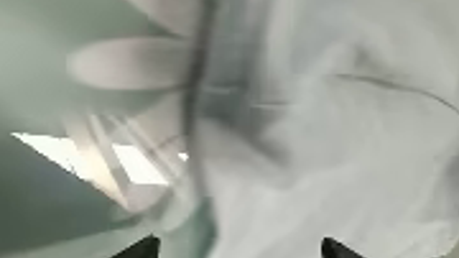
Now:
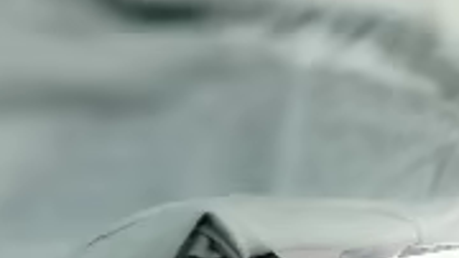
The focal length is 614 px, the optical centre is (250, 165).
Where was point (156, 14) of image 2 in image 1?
out of view
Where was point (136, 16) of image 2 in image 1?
out of view
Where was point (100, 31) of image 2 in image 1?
out of view
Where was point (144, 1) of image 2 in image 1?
out of view
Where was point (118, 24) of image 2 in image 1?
out of view
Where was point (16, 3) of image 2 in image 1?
out of view
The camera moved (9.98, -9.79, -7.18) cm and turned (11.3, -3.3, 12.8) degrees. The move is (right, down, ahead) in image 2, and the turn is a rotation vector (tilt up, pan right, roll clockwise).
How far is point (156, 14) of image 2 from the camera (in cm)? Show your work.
Same point in image 1: out of view, so can't triangulate
Depth ≈ 21.6 cm
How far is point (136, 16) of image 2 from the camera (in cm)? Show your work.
Same point in image 1: out of view, so can't triangulate
Depth ≈ 21.1 cm
